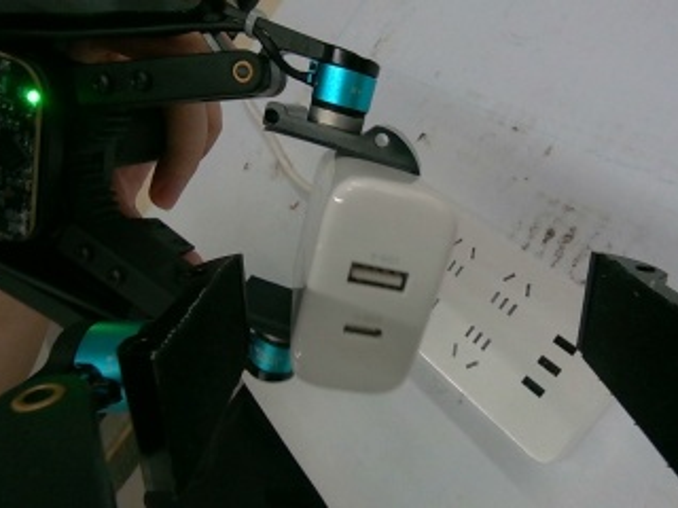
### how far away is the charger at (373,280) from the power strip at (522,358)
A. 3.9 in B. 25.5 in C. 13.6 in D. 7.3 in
D

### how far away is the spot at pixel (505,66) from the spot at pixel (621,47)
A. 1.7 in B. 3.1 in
B

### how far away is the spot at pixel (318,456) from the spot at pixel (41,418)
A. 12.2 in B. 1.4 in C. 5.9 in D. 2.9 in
A

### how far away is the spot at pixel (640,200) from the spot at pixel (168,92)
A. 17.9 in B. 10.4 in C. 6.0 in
B

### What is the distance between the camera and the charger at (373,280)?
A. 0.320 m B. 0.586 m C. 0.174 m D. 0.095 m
D

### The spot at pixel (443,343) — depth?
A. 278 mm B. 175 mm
A

